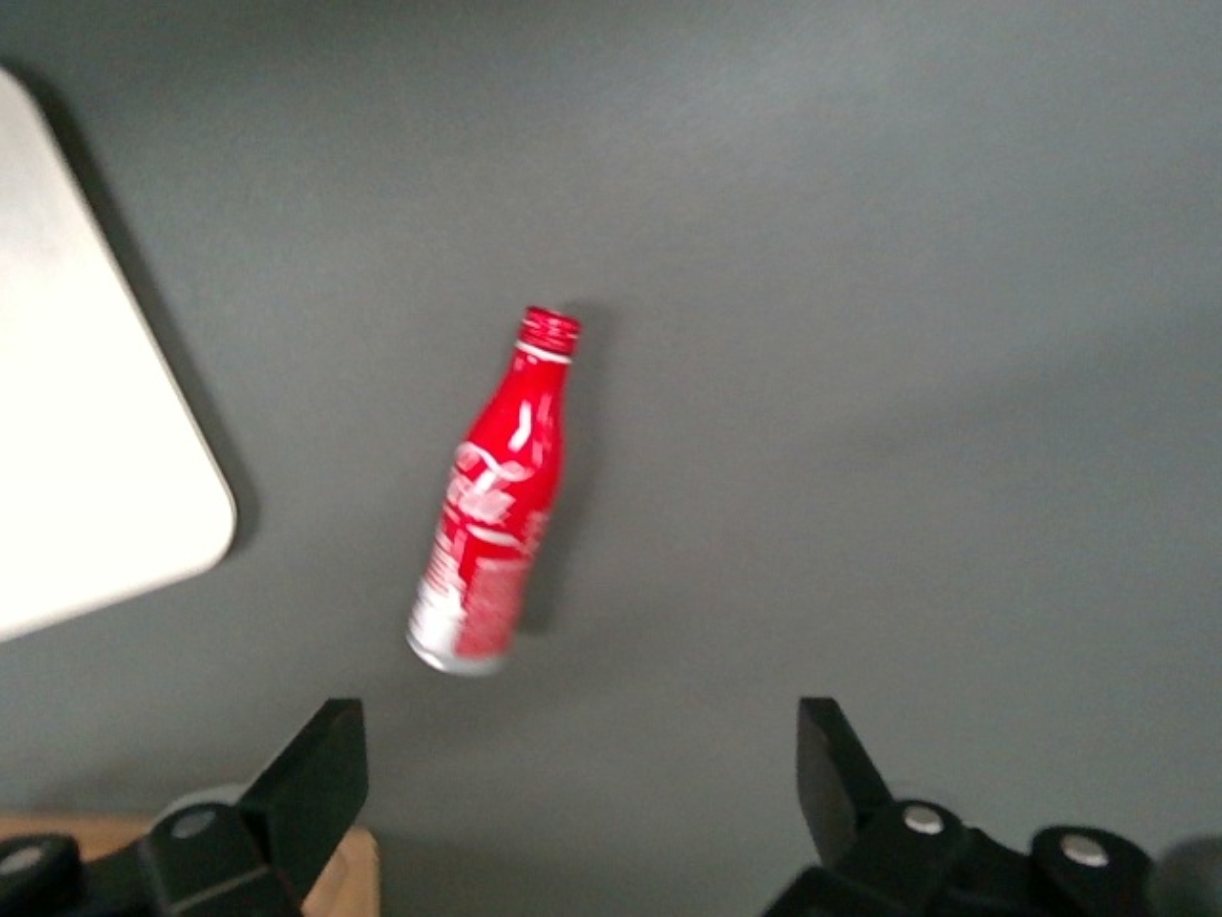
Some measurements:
i need the depth for the bottle @ column 499, row 493
A rough figure will do.
Around 35 cm.
length the bottle @ column 499, row 493 please
A rough figure will do.
Around 19 cm.
How wide does the bottle @ column 499, row 493 measure? A rough figure will do.
Around 5 cm.
